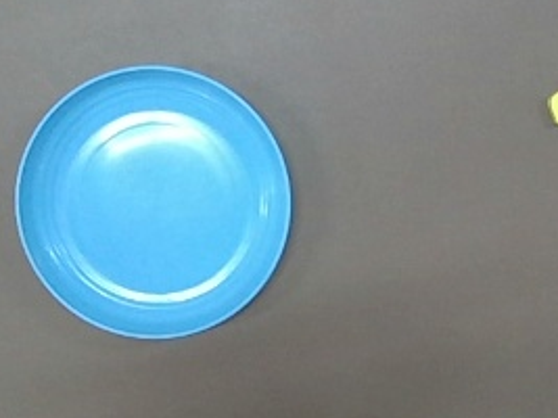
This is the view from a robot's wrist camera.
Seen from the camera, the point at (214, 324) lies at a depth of twenty-three inches.
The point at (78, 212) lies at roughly twenty-four inches from the camera.
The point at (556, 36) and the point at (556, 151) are three inches apart.
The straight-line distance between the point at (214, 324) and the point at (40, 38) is ten inches.
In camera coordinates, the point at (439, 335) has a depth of twenty-five inches.
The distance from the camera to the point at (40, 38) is twenty-three inches.
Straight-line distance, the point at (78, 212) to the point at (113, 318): three inches.
